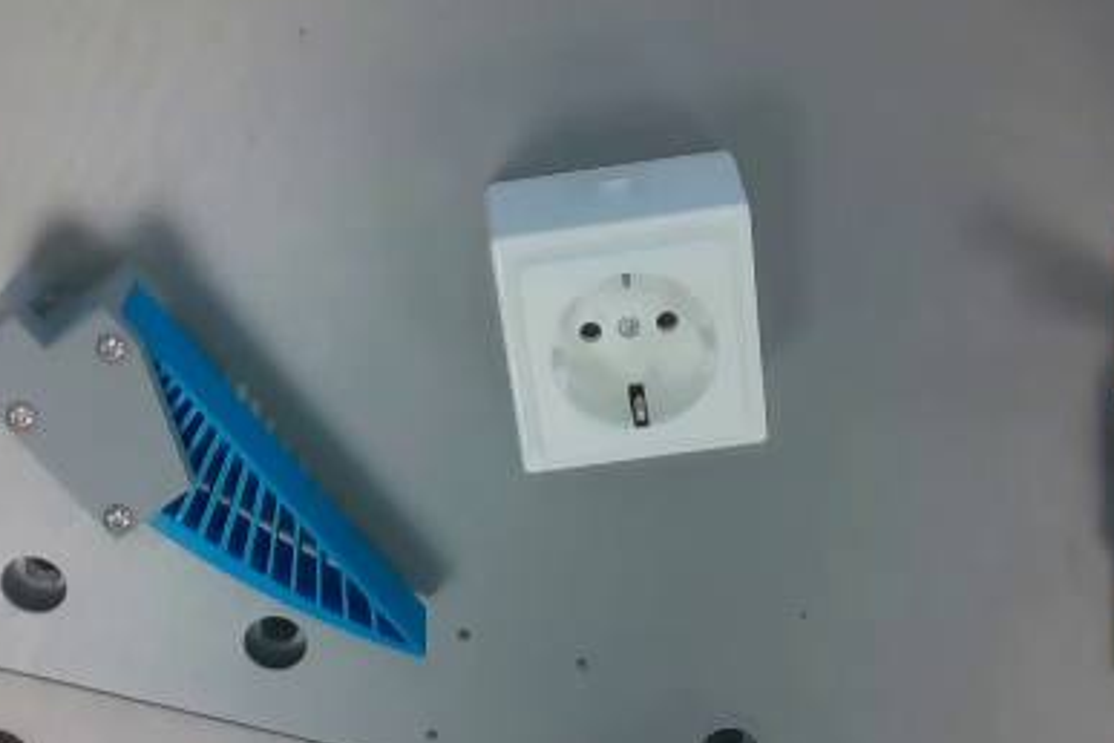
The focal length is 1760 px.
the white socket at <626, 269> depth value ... 40.6 centimeters.
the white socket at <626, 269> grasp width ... 5.9 centimeters.
